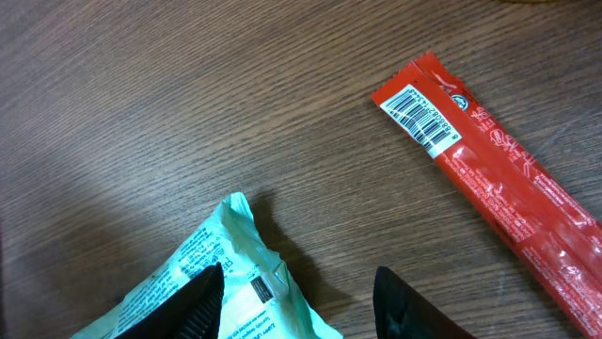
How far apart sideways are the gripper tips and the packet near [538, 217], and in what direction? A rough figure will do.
Right by 0.09 m
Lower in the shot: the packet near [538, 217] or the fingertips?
The fingertips
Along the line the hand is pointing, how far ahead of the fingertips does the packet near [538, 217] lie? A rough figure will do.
About 0.02 m
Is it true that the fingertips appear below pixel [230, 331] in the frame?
No
